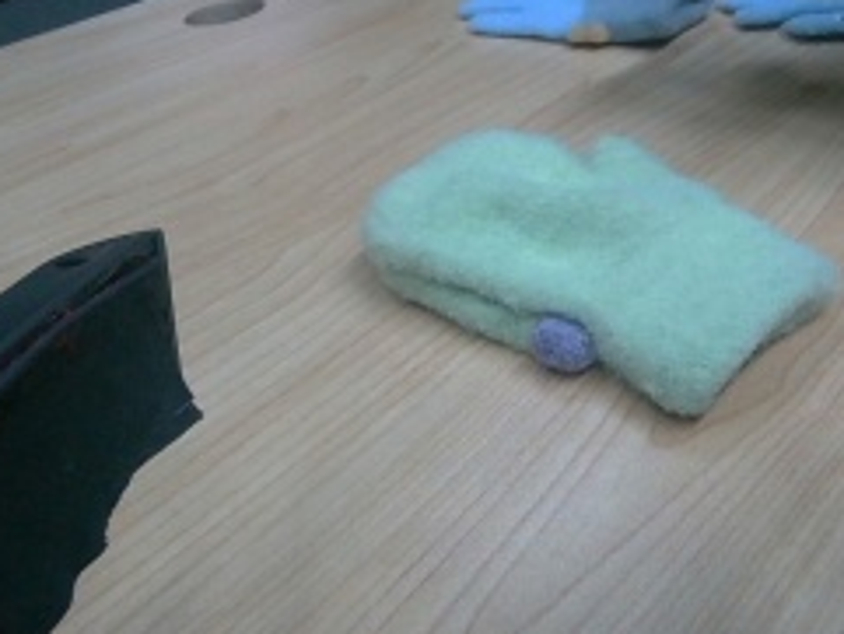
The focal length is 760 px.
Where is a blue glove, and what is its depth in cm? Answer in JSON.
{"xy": [572, 5], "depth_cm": 37.1}
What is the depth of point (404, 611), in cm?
13.8
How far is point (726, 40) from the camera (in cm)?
34.2
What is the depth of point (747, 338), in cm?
16.4
